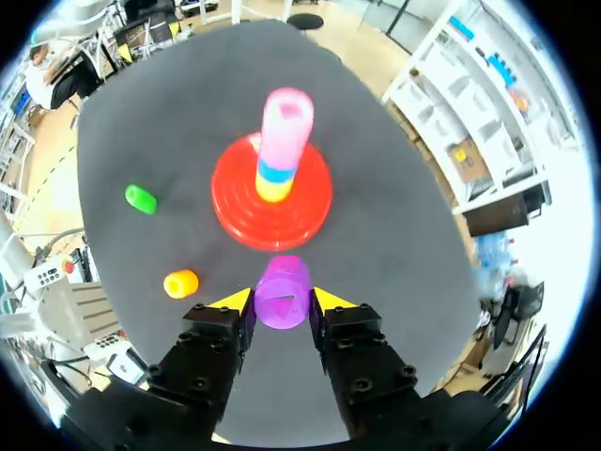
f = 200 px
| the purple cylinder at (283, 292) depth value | 11.6 centimetres |
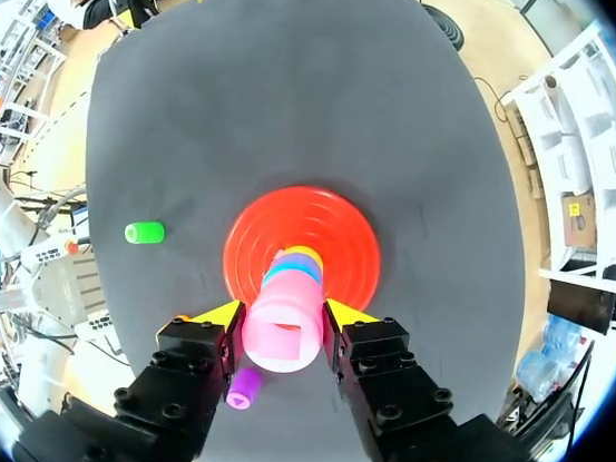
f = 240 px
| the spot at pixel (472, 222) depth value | 24.6 centimetres |
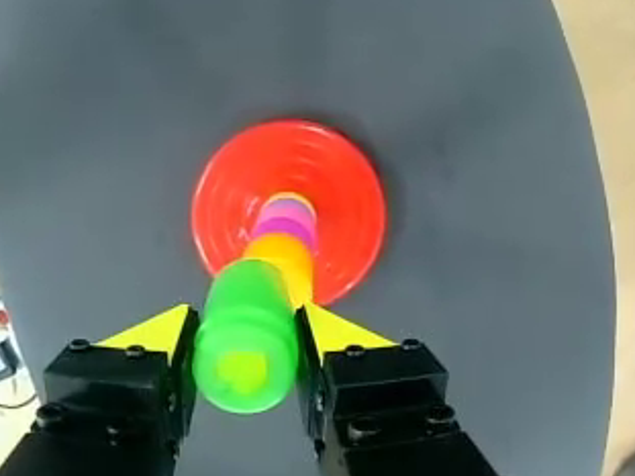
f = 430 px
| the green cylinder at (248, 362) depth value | 12.8 centimetres |
